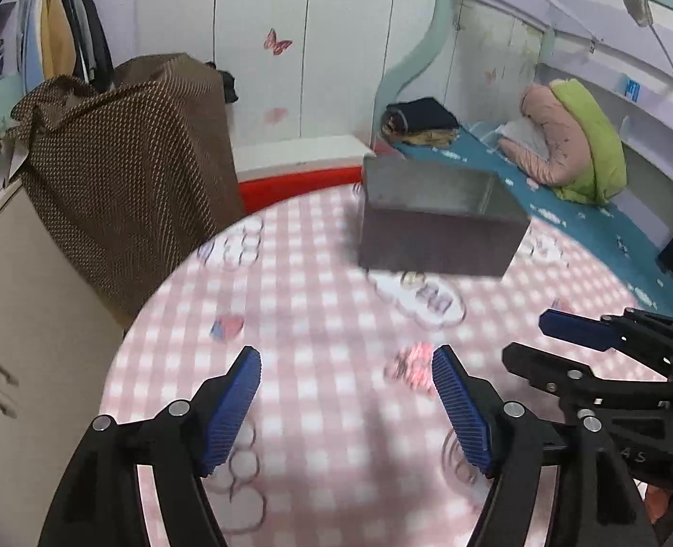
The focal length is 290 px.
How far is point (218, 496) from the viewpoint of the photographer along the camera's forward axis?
12.4 cm

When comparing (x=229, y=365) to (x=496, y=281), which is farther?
(x=496, y=281)

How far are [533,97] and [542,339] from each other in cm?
150.5

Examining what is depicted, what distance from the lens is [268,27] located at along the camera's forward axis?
3.037 feet

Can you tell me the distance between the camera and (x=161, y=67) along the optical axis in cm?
57.6

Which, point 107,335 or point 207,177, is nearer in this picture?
point 207,177

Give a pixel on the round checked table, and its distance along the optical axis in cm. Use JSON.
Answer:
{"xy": [329, 318], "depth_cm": 22.1}

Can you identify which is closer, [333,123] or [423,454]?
[423,454]

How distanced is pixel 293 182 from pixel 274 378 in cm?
105.6

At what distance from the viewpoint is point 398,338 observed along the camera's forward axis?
20.9 centimetres

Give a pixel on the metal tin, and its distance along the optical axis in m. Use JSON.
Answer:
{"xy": [438, 237], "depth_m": 0.226}

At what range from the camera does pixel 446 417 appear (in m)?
0.165

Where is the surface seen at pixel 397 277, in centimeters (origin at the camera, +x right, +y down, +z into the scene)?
(5.3, 0.4, 25.2)

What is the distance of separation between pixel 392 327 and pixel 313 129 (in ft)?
4.521

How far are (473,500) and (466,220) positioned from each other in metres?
0.199

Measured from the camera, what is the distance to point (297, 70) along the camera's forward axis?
111.6cm

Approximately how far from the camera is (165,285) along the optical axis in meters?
0.238

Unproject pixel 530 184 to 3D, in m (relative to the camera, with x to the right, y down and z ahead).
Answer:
(0.882, -0.412, 1.098)

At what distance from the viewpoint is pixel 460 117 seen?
148.5 cm
